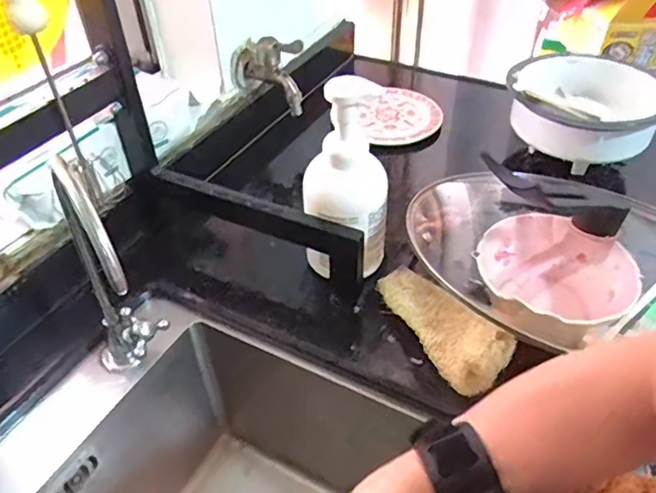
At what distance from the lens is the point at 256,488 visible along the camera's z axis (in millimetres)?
650

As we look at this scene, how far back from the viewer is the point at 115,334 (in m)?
0.509

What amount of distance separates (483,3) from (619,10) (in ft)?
2.366

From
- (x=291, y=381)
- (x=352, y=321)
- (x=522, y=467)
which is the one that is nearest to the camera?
(x=522, y=467)

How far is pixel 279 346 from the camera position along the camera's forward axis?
1.767 feet

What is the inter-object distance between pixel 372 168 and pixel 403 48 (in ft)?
4.823

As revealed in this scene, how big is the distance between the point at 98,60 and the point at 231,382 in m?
0.379

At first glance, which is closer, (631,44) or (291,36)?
(631,44)

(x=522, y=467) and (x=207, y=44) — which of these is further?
(x=207, y=44)

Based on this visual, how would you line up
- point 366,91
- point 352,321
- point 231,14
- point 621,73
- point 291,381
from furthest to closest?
1. point 231,14
2. point 621,73
3. point 291,381
4. point 352,321
5. point 366,91

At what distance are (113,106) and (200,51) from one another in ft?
0.684

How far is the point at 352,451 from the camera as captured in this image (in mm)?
631

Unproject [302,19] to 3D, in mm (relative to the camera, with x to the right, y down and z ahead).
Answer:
(-85, -763, 1872)

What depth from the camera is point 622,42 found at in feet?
4.215

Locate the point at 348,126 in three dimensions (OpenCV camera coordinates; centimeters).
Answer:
(1.8, -10.6, 49.2)

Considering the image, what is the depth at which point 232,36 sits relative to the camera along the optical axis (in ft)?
6.346

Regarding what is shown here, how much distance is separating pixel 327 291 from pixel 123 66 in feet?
0.954

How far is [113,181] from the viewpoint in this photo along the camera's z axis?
0.573m

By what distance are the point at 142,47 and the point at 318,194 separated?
400 millimetres

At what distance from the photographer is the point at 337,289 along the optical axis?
56.9 cm

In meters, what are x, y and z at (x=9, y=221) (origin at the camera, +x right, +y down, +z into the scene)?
(-0.296, -0.023, 0.517)

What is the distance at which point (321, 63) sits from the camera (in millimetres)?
1003
